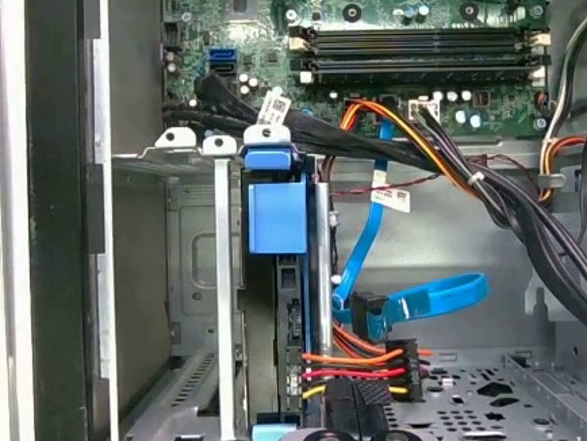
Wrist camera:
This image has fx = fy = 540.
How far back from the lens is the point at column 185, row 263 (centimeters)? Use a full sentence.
From where the picture was taken, the point at column 185, row 263 is about 36.0 centimeters away.
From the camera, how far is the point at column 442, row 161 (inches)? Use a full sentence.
The camera sees the point at column 442, row 161 at a depth of 11.1 inches.
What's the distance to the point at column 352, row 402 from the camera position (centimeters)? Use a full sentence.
From the lens, the point at column 352, row 402 is about 15.1 centimeters away.
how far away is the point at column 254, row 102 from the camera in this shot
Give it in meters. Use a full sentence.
The depth of the point at column 254, row 102 is 0.339 meters.
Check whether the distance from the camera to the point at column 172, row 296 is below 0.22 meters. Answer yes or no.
No.
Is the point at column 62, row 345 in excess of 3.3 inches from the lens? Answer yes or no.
Yes.
